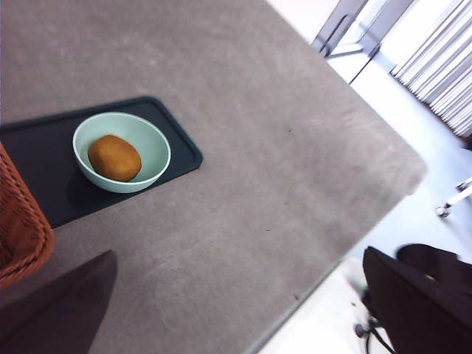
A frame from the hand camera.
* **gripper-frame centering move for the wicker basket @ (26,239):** left 22 cm; down 11 cm
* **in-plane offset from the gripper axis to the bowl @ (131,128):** left 16 cm; down 3 cm
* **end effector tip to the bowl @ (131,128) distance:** 41 cm
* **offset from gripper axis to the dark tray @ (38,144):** left 27 cm; down 5 cm
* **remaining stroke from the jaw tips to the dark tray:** 33 cm
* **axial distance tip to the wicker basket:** 19 cm
